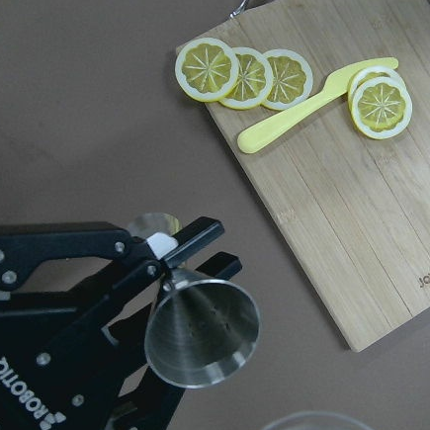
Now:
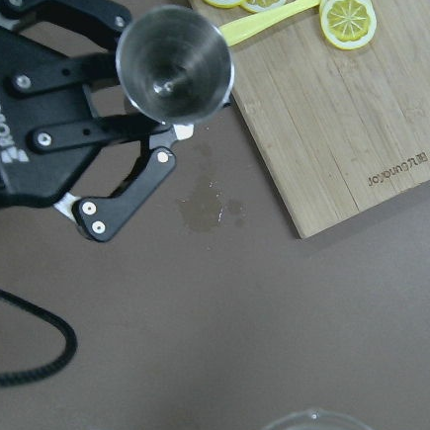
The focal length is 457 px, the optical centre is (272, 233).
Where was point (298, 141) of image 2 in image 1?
[338, 248]
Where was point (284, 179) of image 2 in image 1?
[328, 291]
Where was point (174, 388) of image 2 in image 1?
out of view
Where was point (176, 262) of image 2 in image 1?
[220, 392]
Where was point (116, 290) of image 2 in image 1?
hidden
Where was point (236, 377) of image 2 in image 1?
out of view
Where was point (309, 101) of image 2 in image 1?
[347, 201]
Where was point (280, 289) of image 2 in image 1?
[334, 407]
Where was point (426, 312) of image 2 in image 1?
out of view
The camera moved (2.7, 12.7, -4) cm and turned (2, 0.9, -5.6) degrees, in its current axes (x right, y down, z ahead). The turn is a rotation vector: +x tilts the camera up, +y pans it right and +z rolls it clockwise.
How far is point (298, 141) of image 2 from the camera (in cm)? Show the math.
Match in image 1: (338, 248)
Lens distortion: small
With the camera's turn undone = (338, 248) rotated by (-2, -0.9, 5.6) degrees = (328, 270)
Parallax in y = 270 − 141 = 129 px
Pixels from centre = 270 − 233 = 37 px
Depth = (focal length × move down − pixels from centre × move ahead) / parallax = (457 × 12.7 − 37 × (-4)) / 129 = (5803.9 − (-148)) / 129 = 5951.9 / 129 = 46.1 cm
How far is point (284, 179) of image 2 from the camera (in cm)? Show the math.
Match in image 1: (328, 291)
Lens distortion: small
With the camera's turn undone = (328, 291) rotated by (-2, -0.9, 5.6) degrees = (314, 312)
Parallax in y = 312 − 179 = 133 px
Pixels from centre = 312 − 233 = 79 px
Depth = (focal length × move down − pixels from centre × move ahead) / parallax = (457 × 12.7 − 79 × (-4)) / 133 = (5803.9 − (-316)) / 133 = 6119.9 / 133 = 46.0 cm
